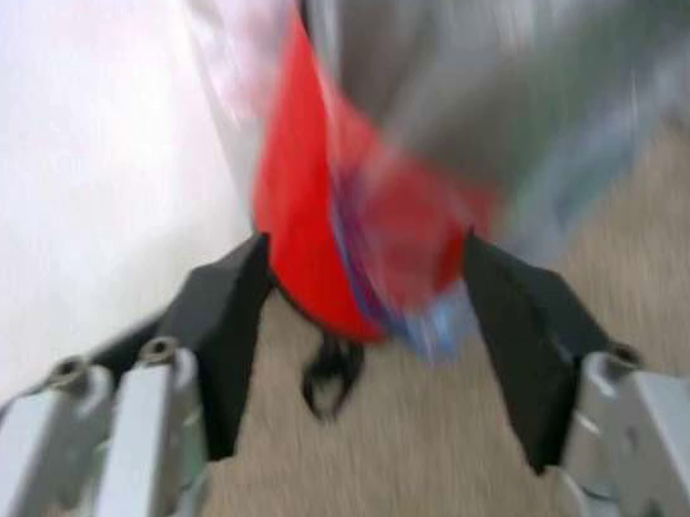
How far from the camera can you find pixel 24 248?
367 mm

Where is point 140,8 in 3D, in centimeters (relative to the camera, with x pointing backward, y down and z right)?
(-35.1, -16.2, -17.7)

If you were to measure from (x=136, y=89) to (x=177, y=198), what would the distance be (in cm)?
8.9

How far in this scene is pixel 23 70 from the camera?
1.065 ft

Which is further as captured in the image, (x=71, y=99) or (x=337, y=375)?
(x=337, y=375)

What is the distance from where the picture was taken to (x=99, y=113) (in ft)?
1.19

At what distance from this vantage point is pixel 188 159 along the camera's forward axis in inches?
16.36

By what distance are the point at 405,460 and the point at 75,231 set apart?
1.157 feet

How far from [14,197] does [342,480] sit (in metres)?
0.35

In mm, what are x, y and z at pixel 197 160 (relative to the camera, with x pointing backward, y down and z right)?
(-420, -75, -151)

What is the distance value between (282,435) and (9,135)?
314 millimetres

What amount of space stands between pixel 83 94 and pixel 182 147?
0.09 meters

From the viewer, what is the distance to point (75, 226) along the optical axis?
383 millimetres

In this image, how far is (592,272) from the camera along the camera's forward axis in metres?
0.52

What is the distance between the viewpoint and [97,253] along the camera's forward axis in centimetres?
40.0

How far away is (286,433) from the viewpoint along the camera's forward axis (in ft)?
1.37

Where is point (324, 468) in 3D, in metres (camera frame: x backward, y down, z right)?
(-0.392, 0.149, -0.019)

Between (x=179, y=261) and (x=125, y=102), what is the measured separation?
0.444 ft

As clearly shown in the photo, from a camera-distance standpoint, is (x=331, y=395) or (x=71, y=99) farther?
(x=331, y=395)

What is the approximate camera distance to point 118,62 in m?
0.36
